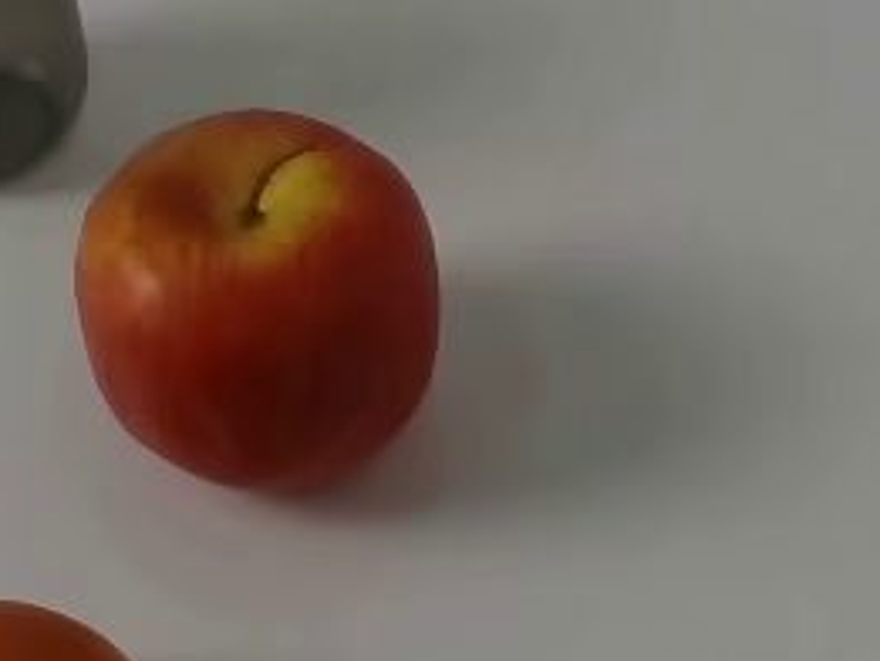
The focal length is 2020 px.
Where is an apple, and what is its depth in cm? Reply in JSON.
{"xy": [257, 281], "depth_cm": 40.5}
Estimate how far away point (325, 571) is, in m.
0.439
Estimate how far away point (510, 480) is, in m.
0.453
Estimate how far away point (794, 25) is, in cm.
55.0
